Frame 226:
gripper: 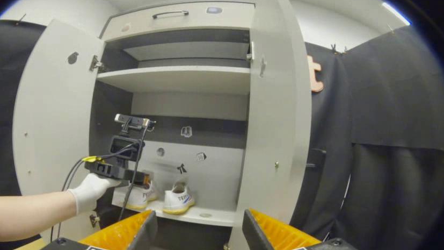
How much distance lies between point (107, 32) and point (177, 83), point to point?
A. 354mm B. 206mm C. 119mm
A
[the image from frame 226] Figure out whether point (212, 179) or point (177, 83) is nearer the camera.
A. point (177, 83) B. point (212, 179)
A
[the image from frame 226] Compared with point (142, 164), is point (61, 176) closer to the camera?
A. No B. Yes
B
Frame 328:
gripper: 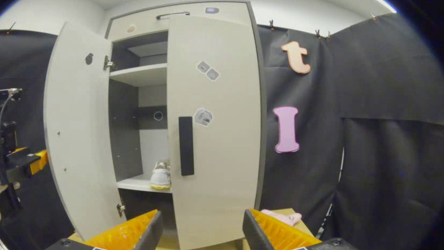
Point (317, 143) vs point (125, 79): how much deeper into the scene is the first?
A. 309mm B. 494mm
B
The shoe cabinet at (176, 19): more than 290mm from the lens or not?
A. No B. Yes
B
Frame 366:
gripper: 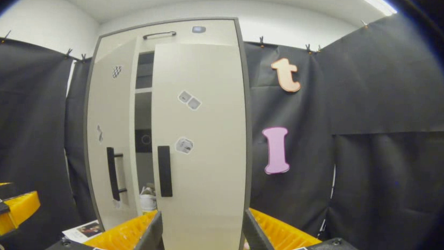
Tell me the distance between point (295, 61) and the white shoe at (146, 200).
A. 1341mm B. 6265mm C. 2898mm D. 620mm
A
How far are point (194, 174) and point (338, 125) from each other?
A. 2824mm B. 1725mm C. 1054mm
C
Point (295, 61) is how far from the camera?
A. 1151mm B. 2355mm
A
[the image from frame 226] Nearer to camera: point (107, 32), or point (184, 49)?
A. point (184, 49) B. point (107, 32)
B
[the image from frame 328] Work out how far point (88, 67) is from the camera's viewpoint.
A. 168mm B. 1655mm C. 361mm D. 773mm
C
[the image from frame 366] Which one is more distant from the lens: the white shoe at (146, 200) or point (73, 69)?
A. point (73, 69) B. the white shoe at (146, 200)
A
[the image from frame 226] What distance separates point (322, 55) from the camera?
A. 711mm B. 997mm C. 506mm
B
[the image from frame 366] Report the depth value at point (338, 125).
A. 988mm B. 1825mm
A
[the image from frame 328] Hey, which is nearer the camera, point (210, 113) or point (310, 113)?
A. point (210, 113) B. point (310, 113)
A
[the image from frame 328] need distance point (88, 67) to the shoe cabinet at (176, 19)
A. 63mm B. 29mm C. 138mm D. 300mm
D
